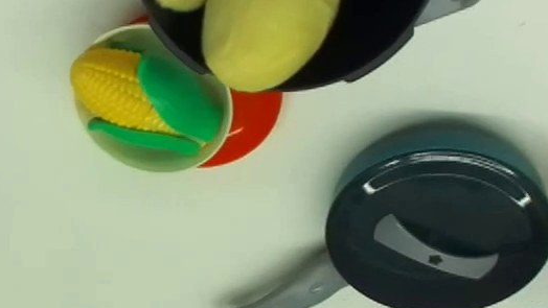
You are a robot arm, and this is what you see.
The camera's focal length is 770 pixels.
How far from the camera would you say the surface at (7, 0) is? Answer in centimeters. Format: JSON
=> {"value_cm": 39.9}
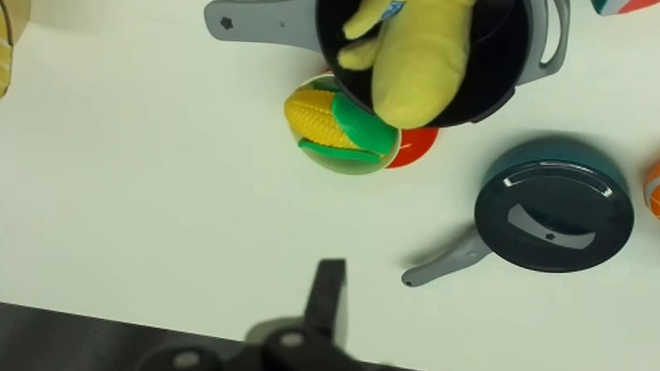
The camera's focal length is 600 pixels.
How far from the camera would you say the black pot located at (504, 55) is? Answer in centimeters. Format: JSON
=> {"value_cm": 33.0}
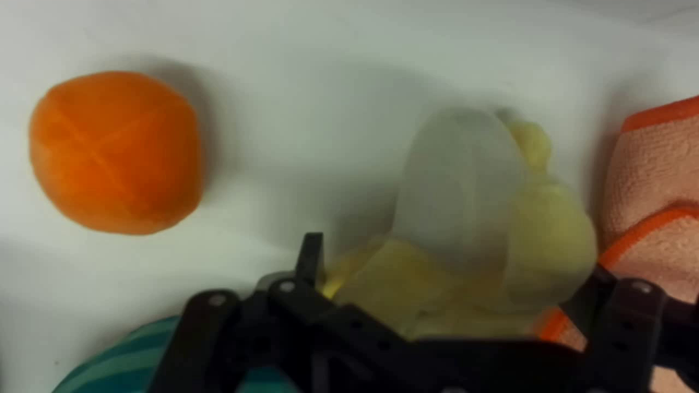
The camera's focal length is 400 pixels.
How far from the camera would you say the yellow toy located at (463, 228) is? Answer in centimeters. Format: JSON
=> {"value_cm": 12.5}
